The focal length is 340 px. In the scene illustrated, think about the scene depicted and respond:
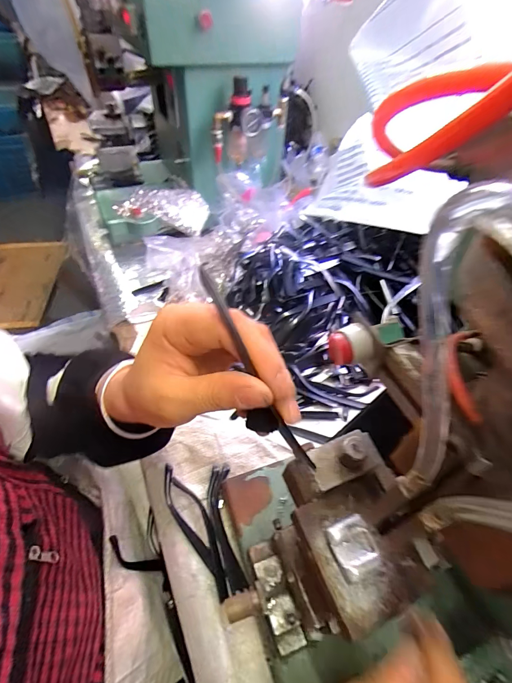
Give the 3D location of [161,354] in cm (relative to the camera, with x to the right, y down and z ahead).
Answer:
(-5.5, 0.8, 19.7)

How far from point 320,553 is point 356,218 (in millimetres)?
549

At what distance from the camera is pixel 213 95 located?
656mm

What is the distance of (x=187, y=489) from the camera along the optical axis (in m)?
0.426

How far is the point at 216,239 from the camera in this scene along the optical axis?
0.776m

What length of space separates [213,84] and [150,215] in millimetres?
273

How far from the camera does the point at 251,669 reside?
32.9cm

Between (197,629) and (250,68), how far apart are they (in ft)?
2.813

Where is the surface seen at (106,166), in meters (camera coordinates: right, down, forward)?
(-0.376, -0.440, 0.853)

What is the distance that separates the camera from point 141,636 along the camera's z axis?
0.366 metres

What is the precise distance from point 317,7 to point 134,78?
0.609 meters

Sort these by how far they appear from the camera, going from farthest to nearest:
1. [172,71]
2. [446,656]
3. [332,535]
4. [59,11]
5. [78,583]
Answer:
[59,11], [172,71], [78,583], [332,535], [446,656]

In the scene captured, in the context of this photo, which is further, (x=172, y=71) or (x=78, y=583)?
(x=172, y=71)

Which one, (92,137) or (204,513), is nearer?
(204,513)

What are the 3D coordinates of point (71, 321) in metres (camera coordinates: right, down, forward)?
(-0.428, -0.046, 0.786)

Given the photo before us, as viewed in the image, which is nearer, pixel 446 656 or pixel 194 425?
pixel 446 656

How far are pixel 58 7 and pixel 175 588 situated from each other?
59.36 inches

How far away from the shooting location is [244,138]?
69.3 centimetres

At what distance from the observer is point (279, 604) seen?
1.006 feet

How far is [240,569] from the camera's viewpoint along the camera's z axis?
1.242ft

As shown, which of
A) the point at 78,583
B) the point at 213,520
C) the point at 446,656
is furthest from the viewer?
the point at 213,520

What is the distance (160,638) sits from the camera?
39.3 centimetres

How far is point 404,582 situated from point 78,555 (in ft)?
0.921
